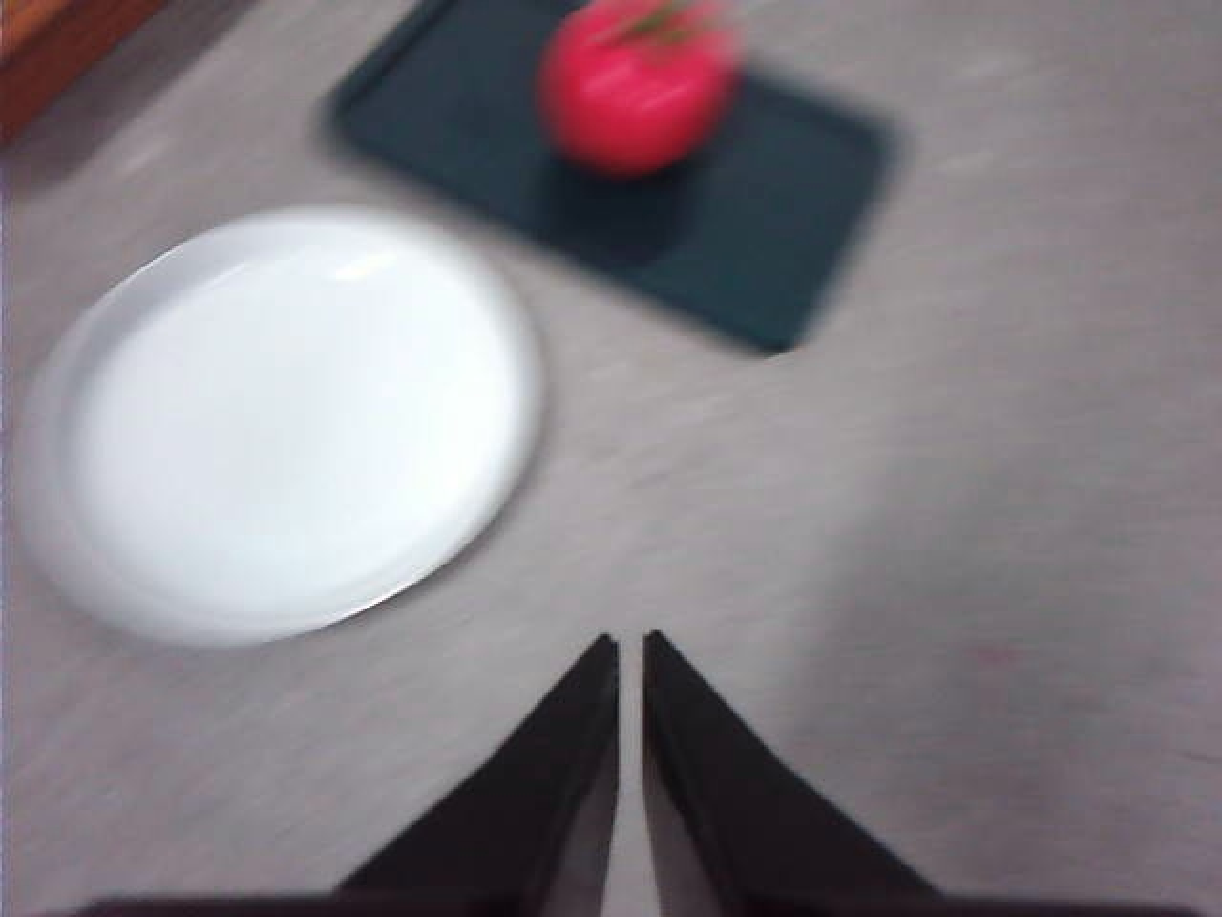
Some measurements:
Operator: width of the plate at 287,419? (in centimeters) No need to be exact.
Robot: 22 centimeters
